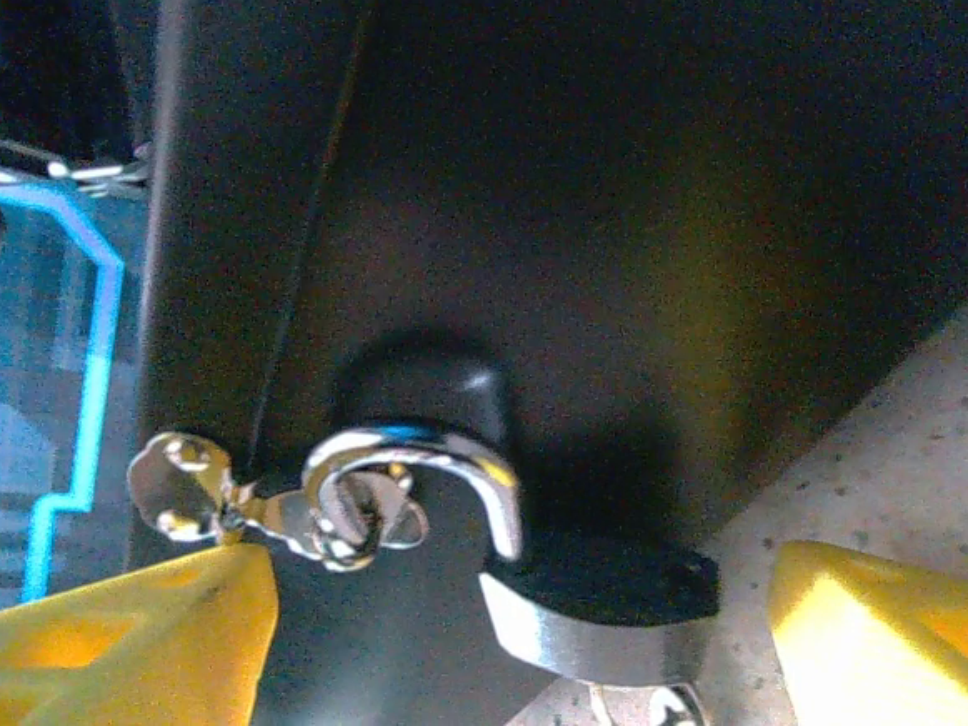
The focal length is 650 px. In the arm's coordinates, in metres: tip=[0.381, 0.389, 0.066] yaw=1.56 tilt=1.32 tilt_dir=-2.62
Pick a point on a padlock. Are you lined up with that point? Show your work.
Padlock: at (595, 606)
Going straight down, the gripper lands at: (520, 575)
Gap right in the image: about 0.008 m
Gap up in the image: about -0.005 m
Image right, in the arm's axes = (cos(yaw), sin(yaw)) = (cos(1.56), sin(1.56)) = (0.011, 1.000)
Image up, in the arm's axes = (-sin(yaw), cos(yaw)) = (-1.000, 0.011)
Move = gap right * image right + gap up * image up = 0.008 * (0.011, 1.000) + (-0.005) * (-1.000, 0.011) = (0.005, 0.008) m
Goal = tip + move = (0.381, 0.389) + (0.005, 0.008) = (0.386, 0.397) m
Distance to move = sqrt(0.005^2 + 0.008^2) = 0.009 m
Lined up (within 0.02 m)? 0.009 < 0.02, so yes
